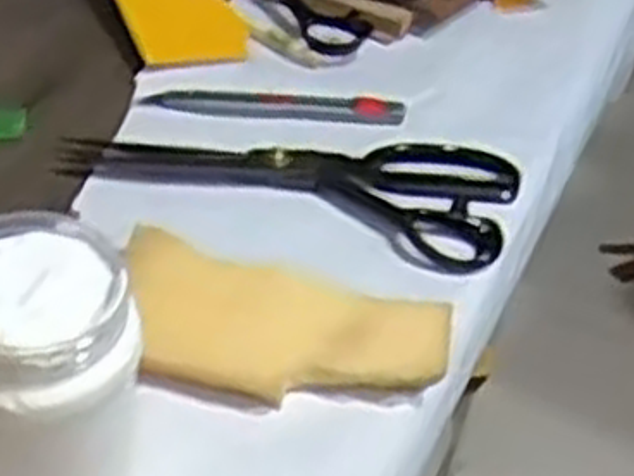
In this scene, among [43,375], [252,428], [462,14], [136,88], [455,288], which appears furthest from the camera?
[462,14]

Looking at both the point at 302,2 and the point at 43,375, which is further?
the point at 302,2

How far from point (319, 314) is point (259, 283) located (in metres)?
0.032

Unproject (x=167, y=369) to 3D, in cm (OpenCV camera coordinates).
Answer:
(-6.7, 5.9, 56.7)

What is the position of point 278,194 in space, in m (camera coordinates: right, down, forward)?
(-0.021, -0.024, 0.669)

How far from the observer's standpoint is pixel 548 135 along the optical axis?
77.2 cm

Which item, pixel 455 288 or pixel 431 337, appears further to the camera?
pixel 455 288

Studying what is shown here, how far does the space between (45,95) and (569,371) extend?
105.7 cm

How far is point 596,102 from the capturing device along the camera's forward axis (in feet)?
2.634

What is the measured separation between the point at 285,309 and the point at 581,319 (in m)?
1.160

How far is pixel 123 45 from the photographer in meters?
0.755

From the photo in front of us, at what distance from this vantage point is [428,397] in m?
0.579

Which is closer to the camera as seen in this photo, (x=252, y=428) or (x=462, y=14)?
(x=252, y=428)

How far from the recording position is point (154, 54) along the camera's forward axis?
743 millimetres

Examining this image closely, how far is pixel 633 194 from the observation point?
1831 mm

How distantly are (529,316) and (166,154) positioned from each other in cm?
105.6

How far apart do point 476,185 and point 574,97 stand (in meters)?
0.147

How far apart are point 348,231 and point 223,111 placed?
118 millimetres

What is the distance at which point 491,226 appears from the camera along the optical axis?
2.205 feet

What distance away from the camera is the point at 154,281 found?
589 mm

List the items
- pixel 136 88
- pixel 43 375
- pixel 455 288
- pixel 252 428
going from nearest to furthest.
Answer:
pixel 43 375 < pixel 252 428 < pixel 455 288 < pixel 136 88

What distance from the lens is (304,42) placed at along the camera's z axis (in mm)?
782

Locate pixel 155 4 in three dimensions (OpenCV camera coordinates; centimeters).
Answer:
(-10.3, -14.9, 78.9)
